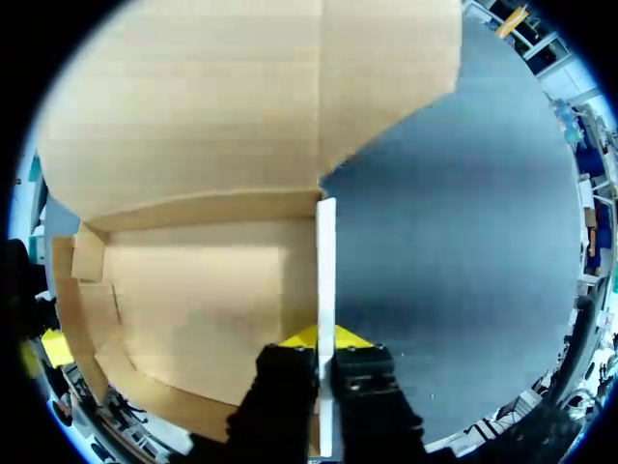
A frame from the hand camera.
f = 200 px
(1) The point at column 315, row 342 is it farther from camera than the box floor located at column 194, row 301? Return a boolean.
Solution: False
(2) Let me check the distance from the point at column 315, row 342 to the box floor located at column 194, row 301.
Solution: Somewhere around 8.2 centimetres.
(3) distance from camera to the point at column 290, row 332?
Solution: Maybe 11.0 centimetres.
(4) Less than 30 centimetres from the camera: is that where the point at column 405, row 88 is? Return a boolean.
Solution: True
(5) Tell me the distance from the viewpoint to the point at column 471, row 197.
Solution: Roughly 10.9 centimetres.
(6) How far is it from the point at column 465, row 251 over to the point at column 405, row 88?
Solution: Just about 12.5 centimetres.
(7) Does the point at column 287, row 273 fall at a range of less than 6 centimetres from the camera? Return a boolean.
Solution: False
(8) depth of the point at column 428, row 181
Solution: Roughly 10.8 centimetres from the viewpoint.
